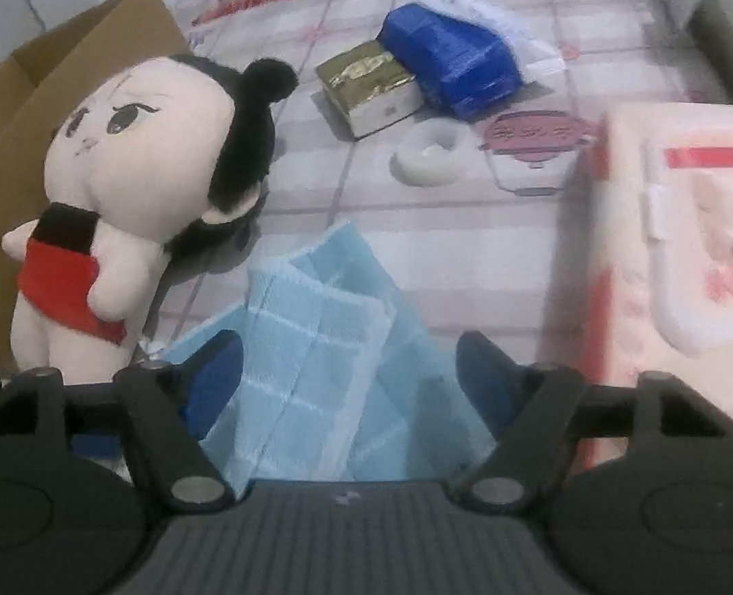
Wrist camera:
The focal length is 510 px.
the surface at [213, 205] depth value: 0.28 meters
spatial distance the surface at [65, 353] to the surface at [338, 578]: 0.24 meters
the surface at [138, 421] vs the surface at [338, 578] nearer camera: The surface at [338, 578]
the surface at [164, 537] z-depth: 0.05 meters
